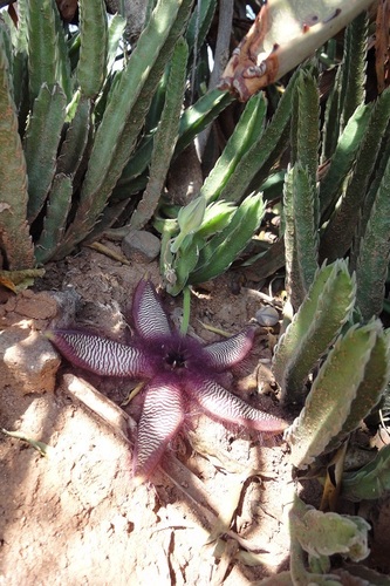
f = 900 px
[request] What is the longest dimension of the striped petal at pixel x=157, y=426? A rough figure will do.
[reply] approx. 6 cm
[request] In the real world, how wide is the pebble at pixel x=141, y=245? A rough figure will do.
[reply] approx. 2 cm
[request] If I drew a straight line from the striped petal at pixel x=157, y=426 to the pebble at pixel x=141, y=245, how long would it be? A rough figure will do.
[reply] approx. 17 cm
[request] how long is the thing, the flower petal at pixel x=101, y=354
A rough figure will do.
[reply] approx. 6 cm
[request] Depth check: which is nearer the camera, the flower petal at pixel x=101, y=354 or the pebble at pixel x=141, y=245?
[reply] the flower petal
